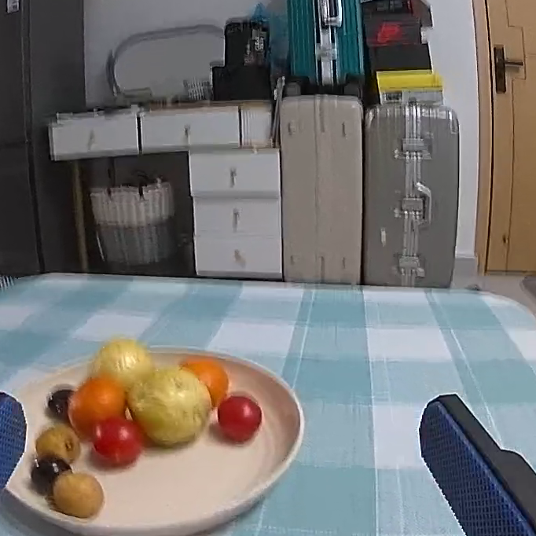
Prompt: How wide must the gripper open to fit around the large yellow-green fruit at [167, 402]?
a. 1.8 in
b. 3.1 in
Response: a.

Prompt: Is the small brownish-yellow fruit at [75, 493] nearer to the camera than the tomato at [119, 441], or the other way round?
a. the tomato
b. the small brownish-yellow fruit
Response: b.

